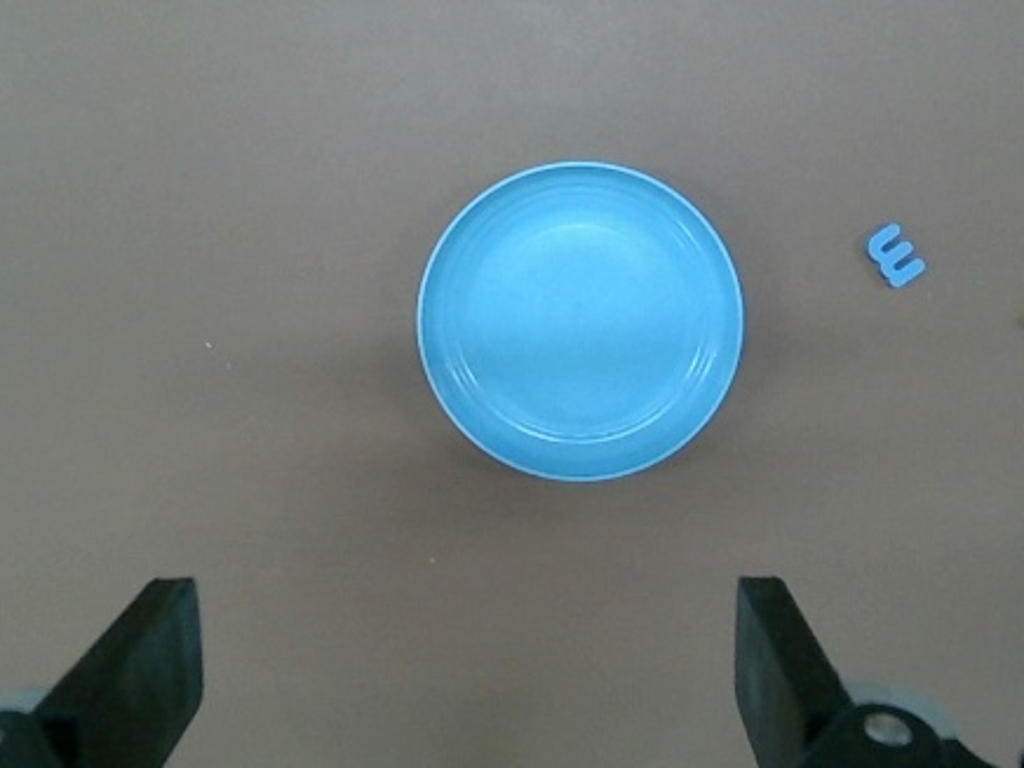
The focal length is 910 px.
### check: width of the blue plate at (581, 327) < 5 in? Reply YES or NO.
NO

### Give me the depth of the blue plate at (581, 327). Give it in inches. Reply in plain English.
In camera coordinates, the blue plate at (581, 327) has a depth of 22.5 in.

